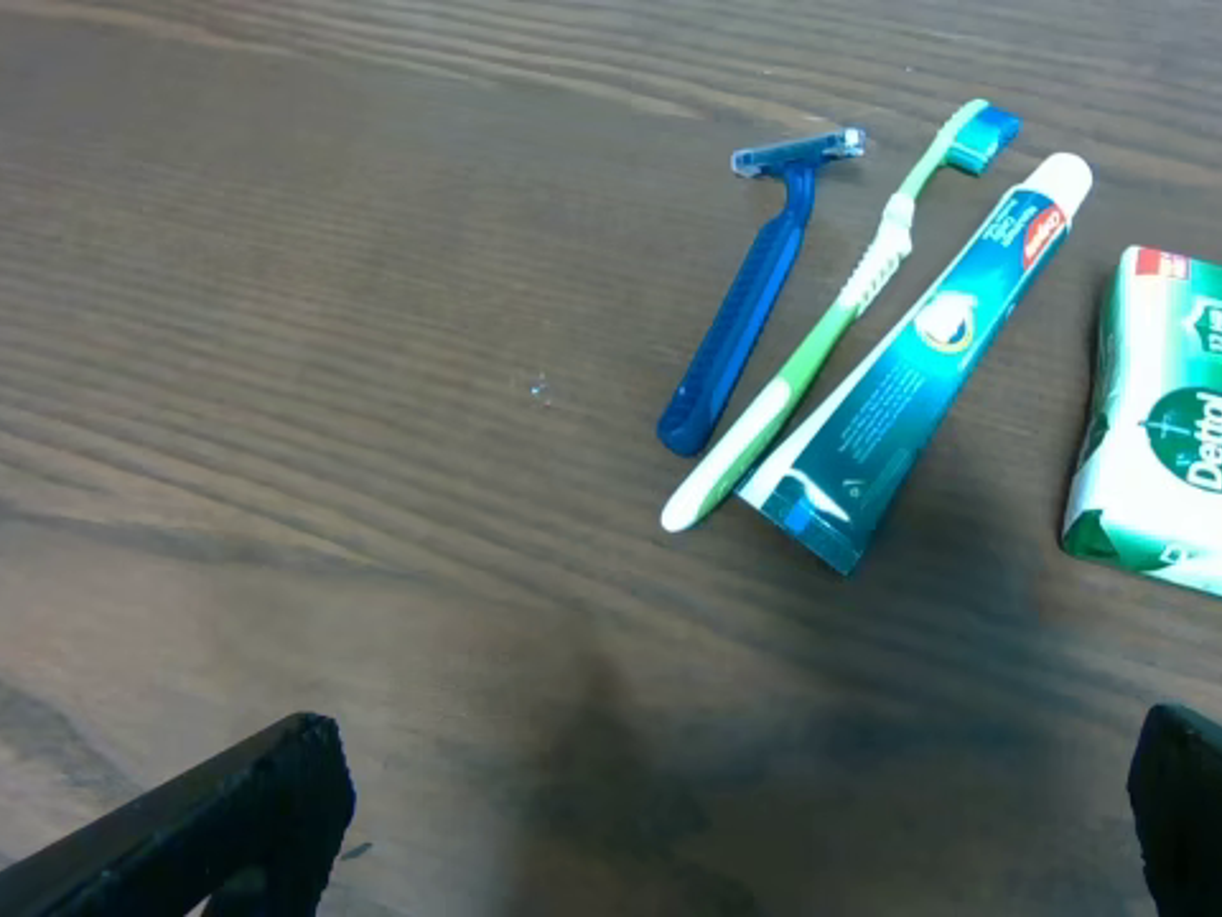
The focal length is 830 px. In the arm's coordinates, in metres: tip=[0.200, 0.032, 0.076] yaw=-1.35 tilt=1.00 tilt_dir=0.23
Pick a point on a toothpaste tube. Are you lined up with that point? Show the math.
Toothpaste tube: pixel (823, 485)
Where the gripper would land, going straight down: (713, 846)
Gap right in the image ~ 0.026 m
Gap up in the image ~ 0.077 m
Image right, in the arm's axes = (cos(yaw), sin(yaw)) = (cos(-1.35), sin(-1.35)) = (0.219, -0.976)
Image up, in the arm's axes = (-sin(yaw), cos(yaw)) = (0.976, 0.219)
Move = gap right * image right + gap up * image up = 0.026 * (0.219, -0.976) + 0.077 * (0.976, 0.219) = (0.081, -0.009) m
Target = tip + move = (0.200, 0.032) + (0.081, -0.009) = (0.281, 0.023) m
Distance to move = sqrt(0.081**2 + (-0.009)**2) = 0.081 m
Lined up (within 0.02 m)? 0.081 >= 0.02, so no
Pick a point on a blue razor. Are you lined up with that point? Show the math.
Blue razor: pixel (790, 161)
Where the gripper would land, going straight down: (713, 846)
Gap right in the image ~ 0.022 m
Gap up in the image ~ 0.202 m
Image right, in the arm's axes = (cos(yaw), sin(yaw)) = (cos(-1.35), sin(-1.35)) = (0.219, -0.976)
Image up, in the arm's axes = (-sin(yaw), cos(yaw)) = (0.976, 0.219)
Move = gap right * image right + gap up * image up = 0.022 * (0.219, -0.976) + 0.202 * (0.976, 0.219) = (0.202, 0.023) m
Target = tip + move = (0.200, 0.032) + (0.202, 0.023) = (0.402, 0.055) m
Distance to move = sqrt(0.202**2 + 0.023**2) = 0.203 m
Lined up (within 0.02 m)? 0.203 >= 0.02, so no
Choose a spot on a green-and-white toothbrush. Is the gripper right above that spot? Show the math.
Green-and-white toothbrush: pixel (981, 128)
Where the gripper would land, going straight down: (713, 846)
Gap right in the image ~ 0.084 m
Gap up in the image ~ 0.211 m
Image right, in the arm's axes = (cos(yaw), sin(yaw)) = (cos(-1.35), sin(-1.35)) = (0.219, -0.976)
Image up, in the arm's axes = (-sin(yaw), cos(yaw)) = (0.976, 0.219)
Move = gap right * image right + gap up * image up = 0.084 * (0.219, -0.976) + 0.211 * (0.976, 0.219) = (0.224, -0.036) m
Target = tip + move = (0.200, 0.032) + (0.224, -0.036) = (0.424, -0.004) m
Distance to move = sqrt(0.224**2 + (-0.036)**2) = 0.227 m
Lined up (within 0.02 m)? 0.227 >= 0.02, so no
